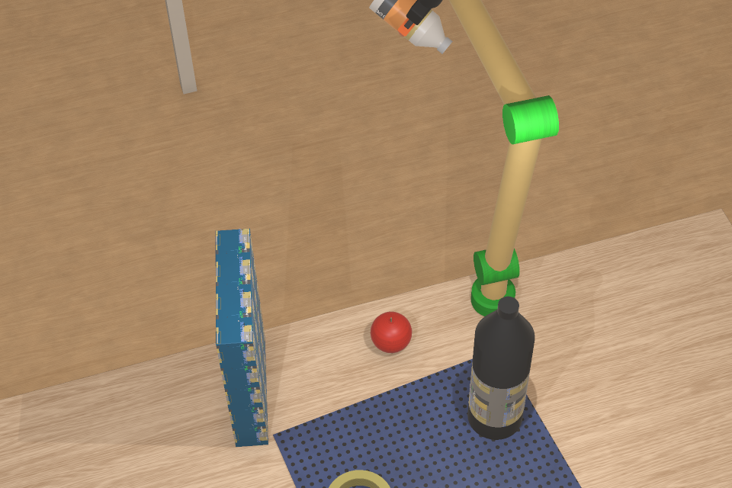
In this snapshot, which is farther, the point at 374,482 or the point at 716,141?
the point at 716,141

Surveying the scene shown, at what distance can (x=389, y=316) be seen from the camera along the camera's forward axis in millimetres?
2151

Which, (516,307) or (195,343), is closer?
(516,307)

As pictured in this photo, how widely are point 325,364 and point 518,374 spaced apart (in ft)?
1.237

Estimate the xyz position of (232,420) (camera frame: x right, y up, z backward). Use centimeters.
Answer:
(-20.6, -27.1, -201.2)

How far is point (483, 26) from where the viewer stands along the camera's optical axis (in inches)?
76.08

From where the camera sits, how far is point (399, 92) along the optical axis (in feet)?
12.240

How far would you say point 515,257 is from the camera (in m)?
2.136

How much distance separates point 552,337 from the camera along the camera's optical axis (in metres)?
2.196

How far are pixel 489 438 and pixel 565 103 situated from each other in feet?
5.917

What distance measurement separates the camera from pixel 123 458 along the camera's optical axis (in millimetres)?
2069

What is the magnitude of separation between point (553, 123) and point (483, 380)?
1.379 ft

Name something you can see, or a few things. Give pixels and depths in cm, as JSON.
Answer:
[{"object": "box", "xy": [241, 337], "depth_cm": 184.9}]

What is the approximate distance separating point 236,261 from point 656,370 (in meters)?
0.727

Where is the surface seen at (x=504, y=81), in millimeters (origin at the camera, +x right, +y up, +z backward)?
(194, 228, -1833)

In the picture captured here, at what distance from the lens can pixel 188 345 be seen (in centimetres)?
321.7

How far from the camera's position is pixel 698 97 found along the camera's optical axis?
3.701 meters

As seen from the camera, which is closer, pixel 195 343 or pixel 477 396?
pixel 477 396
